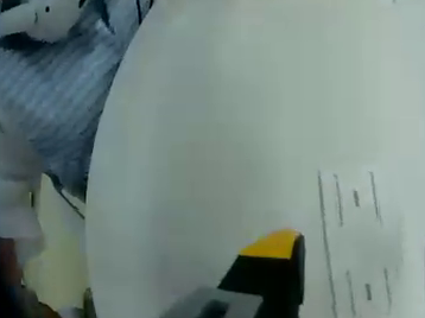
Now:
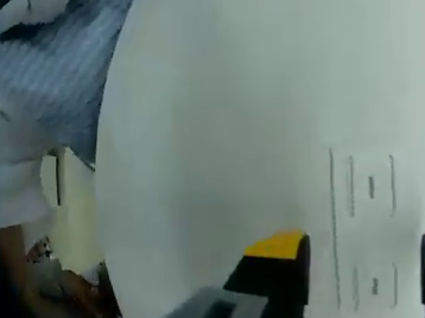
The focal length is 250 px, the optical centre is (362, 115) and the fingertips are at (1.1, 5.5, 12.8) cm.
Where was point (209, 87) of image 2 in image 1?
[204, 119]
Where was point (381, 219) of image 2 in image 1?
[368, 228]
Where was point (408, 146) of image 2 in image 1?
[385, 164]
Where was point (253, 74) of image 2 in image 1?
[246, 108]
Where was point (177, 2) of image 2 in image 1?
[174, 47]
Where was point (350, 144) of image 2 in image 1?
[335, 164]
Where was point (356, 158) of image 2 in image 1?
[340, 175]
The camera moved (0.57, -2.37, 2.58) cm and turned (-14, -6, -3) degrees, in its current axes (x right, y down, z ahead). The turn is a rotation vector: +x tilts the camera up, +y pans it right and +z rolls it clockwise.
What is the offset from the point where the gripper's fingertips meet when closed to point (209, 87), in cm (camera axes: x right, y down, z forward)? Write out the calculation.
Match in image 1: (204, 119)
Lens distortion: too large to triangulate
Depth ≈ 13.8 cm
Right of the camera ≈ -9.8 cm
Down from the camera ≈ -1.8 cm
Offset = (right, down, depth) − fingertips = (-9.8, -1.8, 13.8) − (1.1, 5.5, 12.8) = (-10.9, -7.3, 1.0) cm
Between the fingers? no
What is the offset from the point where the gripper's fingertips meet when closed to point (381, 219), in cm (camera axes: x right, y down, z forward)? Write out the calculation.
Match in image 1: (368, 228)
Lens distortion: small
With the camera's turn undone = (368, 228) rotated by (14, 6, 3) degrees = (389, 162)
Disparity in y = 162 − 219 = -57 px
Pixels from centre = 162 − 115 = 47 px
Depth = (focal length × move down − pixels from centre × move ahead) / disparity = (250 × (-2.37) − 47 × 2.58) / (-57) = (-592.5 − 121.26) / (-57) = -713.76 / (-57) = 12.5 cm
Right of the camera ≈ 1.0 cm
Down from the camera ≈ 5.6 cm
Offset = (right, down, depth) − fingertips = (1.0, 5.6, 12.5) − (1.1, 5.5, 12.8) = (-0.1, 0.1, -0.3) cm
Between the fingers? yes
